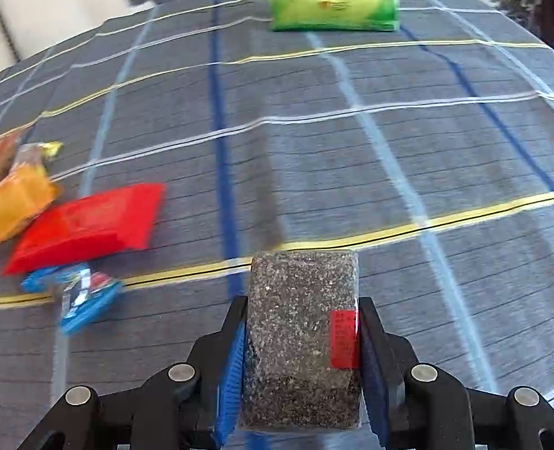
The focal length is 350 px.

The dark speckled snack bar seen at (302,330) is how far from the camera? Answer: 10.1 centimeters
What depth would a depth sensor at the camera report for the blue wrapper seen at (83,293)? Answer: 15.9 centimeters
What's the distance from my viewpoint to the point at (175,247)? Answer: 19.1 centimeters
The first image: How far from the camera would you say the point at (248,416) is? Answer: 9.0 centimeters
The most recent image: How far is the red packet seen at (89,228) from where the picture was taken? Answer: 17.7 centimeters
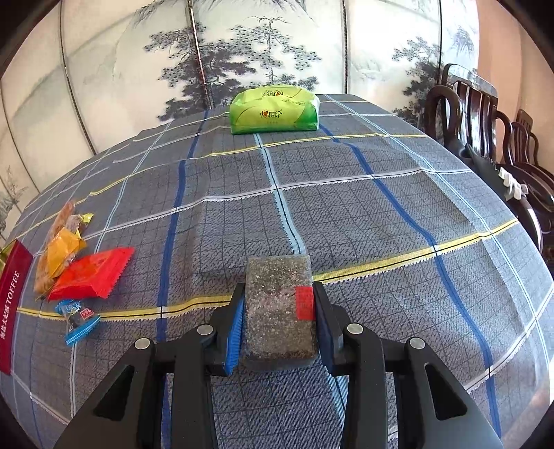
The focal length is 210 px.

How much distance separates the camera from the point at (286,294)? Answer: 10.3 centimeters
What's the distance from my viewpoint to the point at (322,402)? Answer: 8.5 centimeters
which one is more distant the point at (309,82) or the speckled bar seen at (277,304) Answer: the point at (309,82)
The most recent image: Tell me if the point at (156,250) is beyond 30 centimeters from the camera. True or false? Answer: false
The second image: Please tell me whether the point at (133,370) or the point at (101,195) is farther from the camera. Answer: the point at (101,195)
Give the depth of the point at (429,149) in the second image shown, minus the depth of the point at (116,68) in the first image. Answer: -9.5 centimeters
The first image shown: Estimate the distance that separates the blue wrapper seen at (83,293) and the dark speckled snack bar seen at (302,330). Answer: 12.2 centimeters
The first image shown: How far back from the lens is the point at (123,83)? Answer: 32.1 centimeters
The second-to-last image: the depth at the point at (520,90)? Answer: 24.6 centimeters
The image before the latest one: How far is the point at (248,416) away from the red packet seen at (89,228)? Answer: 14.1 centimeters
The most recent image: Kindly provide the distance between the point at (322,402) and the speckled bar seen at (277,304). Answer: 6.2 centimeters
